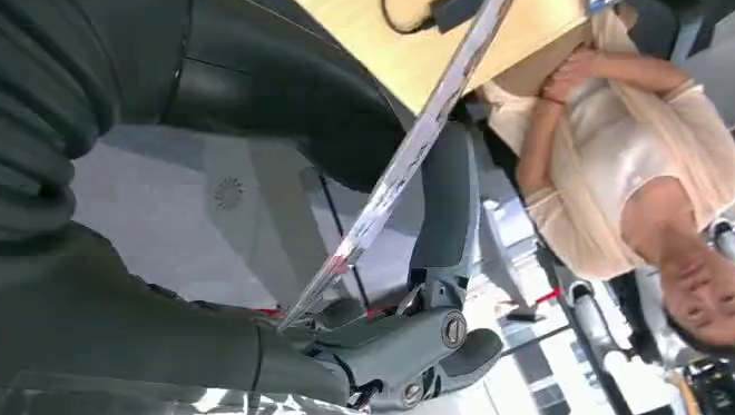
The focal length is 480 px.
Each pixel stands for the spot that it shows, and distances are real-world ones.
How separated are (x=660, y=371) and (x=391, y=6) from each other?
1.68 meters

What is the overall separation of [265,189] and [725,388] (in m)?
1.71

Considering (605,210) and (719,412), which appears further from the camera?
(719,412)

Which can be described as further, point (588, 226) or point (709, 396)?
point (709, 396)

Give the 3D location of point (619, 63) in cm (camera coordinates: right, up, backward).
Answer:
(53.3, 30.4, -98.5)

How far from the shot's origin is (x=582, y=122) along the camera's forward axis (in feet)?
3.32

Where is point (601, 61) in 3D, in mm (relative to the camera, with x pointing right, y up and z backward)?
(495, 308, -987)

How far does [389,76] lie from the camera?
2.287ft

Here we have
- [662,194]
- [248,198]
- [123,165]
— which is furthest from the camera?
[123,165]

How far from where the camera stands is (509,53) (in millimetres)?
751

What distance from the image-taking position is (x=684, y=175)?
91.5 centimetres

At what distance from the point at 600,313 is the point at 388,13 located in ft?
5.02

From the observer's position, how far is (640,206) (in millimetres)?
928

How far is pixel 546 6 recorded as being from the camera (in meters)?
0.68

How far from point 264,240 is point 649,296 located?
1251 mm

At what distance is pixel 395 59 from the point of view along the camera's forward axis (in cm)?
67.2

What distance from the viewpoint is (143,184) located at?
206.9cm

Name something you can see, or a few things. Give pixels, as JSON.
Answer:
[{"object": "card", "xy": [422, 137]}]
